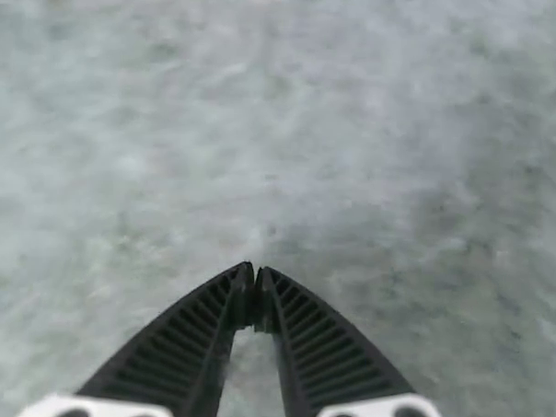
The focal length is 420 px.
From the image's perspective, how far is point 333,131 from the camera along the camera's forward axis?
14.2 centimetres

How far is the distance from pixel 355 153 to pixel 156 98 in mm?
72

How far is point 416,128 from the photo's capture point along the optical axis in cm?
14.1

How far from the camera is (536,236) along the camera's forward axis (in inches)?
5.37

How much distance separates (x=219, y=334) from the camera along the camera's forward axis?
0.321ft

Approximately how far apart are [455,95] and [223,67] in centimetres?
7.9

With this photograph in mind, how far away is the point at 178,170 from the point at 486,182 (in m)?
0.103

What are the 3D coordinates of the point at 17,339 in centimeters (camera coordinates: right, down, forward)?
(-8.8, 4.4, 14.1)

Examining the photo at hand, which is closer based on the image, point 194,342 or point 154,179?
point 194,342

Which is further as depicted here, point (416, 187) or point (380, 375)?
point (416, 187)

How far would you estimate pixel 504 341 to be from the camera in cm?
13.4

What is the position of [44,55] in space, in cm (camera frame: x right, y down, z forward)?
(-8.3, -5.5, 14.9)

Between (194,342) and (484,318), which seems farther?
(484,318)

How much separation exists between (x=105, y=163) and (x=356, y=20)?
10.0 cm

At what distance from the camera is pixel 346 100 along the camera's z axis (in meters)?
0.143

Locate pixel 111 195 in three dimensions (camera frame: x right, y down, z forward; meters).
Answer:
(-0.057, -0.004, 0.144)

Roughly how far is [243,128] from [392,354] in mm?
90

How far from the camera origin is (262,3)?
14.6 centimetres

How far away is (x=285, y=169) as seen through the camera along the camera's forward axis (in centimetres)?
14.2

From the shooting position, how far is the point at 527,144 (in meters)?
0.139

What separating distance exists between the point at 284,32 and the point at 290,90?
0.068 ft
